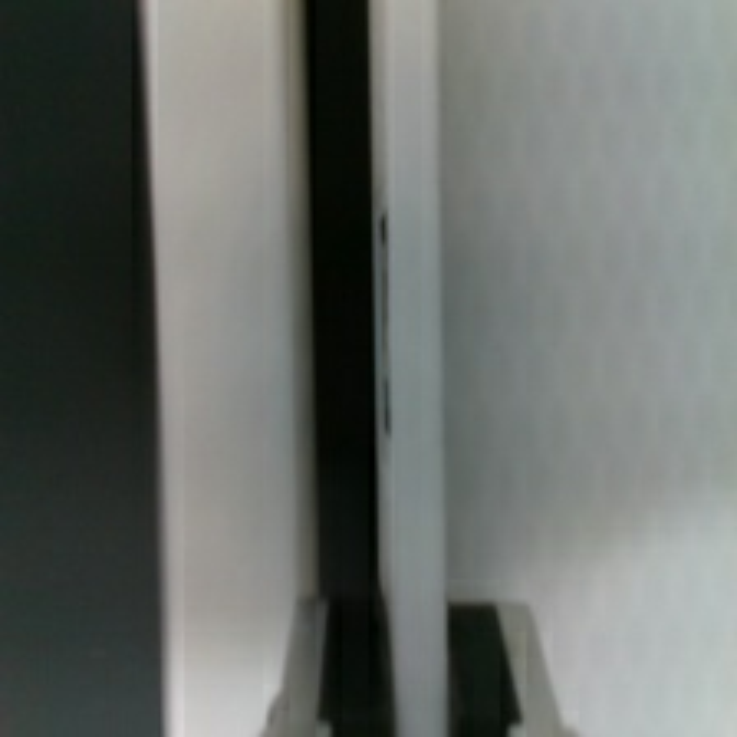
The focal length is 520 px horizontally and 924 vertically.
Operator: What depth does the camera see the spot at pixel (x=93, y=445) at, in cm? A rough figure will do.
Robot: 11
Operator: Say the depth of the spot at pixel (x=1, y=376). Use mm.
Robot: 110
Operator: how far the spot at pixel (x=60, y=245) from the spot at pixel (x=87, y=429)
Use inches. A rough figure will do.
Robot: 1
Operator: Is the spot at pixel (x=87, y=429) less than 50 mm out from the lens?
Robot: No
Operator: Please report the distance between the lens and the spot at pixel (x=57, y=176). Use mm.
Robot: 108
